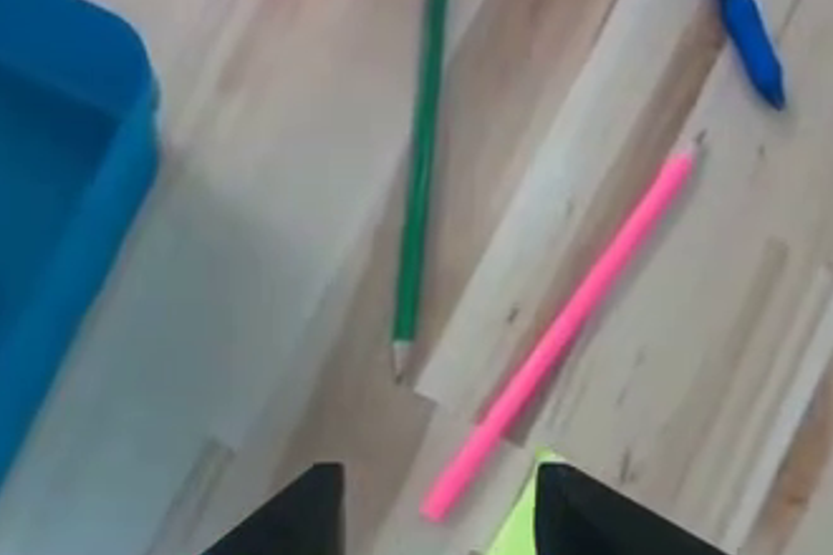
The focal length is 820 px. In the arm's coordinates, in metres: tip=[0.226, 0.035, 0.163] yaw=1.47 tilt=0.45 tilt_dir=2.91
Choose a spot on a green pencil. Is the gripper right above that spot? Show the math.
Green pencil: pixel (422, 134)
Where the gripper would land: (378, 467)
Gap right in the picture ≈ 0.016 m
Gap up in the picture ≈ 0.120 m
Picture right, in the arm's axes = (cos(yaw), sin(yaw)) = (cos(1.47), sin(1.47)) = (0.101, 0.995)
Picture up, in the arm's axes = (-sin(yaw), cos(yaw)) = (-0.995, 0.101)
Move = gap right · picture right + gap up · picture up = 0.016 · (0.101, 0.995) + 0.120 · (-0.995, 0.101) = (-0.118, 0.028) m
Target = tip + move = (0.226, 0.035) + (-0.118, 0.028) = (0.108, 0.063) m
Length of the move = √((-0.118)² + 0.028²) = 0.121 m
Lined up (within 0.02 m)? 0.121 ≥ 0.02, so no
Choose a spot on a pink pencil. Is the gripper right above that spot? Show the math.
Pink pencil: pixel (564, 331)
Where the gripper would land: (378, 467)
Gap right in the picture ≈ 0.066 m
Gap up in the picture ≈ 0.048 m
Picture right, in the arm's axes = (cos(yaw), sin(yaw)) = (cos(1.47), sin(1.47)) = (0.101, 0.995)
Picture up, in the arm's axes = (-sin(yaw), cos(yaw)) = (-0.995, 0.101)
Move = gap right · picture right + gap up · picture up = 0.066 · (0.101, 0.995) + 0.048 · (-0.995, 0.101) = (-0.041, 0.071) m
Target = tip + move = (0.226, 0.035) + (-0.041, 0.071) = (0.185, 0.106) m
Length of the move = √((-0.041)² + 0.071²) = 0.082 m
Lined up (within 0.02 m)? 0.082 ≥ 0.02, so no
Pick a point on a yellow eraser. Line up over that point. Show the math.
Yellow eraser: pixel (513, 538)
Where the gripper would land: (378, 467)
Gap right in the picture ≈ 0.048 m
Gap up in the picture ≈ -0.025 m
Picture right, in the arm's axes = (cos(yaw), sin(yaw)) = (cos(1.47), sin(1.47)) = (0.101, 0.995)
Picture up, in the arm's axes = (-sin(yaw), cos(yaw)) = (-0.995, 0.101)
Move = gap right · picture right + gap up · picture up = 0.048 · (0.101, 0.995) + (-0.025) · (-0.995, 0.101) = (0.030, 0.045) m
Target = tip + move = (0.226, 0.035) + (0.030, 0.045) = (0.256, 0.080) m
Length of the move = √(0.030² + 0.045²) = 0.054 m
Already lined up (within 0.02 m)? 0.054 ≥ 0.02, so no
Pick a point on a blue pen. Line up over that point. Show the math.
Blue pen: pixel (728, 3)
Where the gripper would land: (378, 467)
Gap right in the picture ≈ 0.131 m
Gap up in the picture ≈ 0.173 m
Picture right, in the arm's axes = (cos(yaw), sin(yaw)) = (cos(1.47), sin(1.47)) = (0.101, 0.995)
Picture up, in the arm's axes = (-sin(yaw), cos(yaw)) = (-0.995, 0.101)
Move = gap right · picture right + gap up · picture up = 0.131 · (0.101, 0.995) + 0.173 · (-0.995, 0.101) = (-0.159, 0.148) m
Target = tip + move = (0.226, 0.035) + (-0.159, 0.148) = (0.067, 0.183) m
Length of the move = √((-0.159)² + 0.148²) = 0.217 m
Already lined up (within 0.02 m)? 0.217 ≥ 0.02, so no
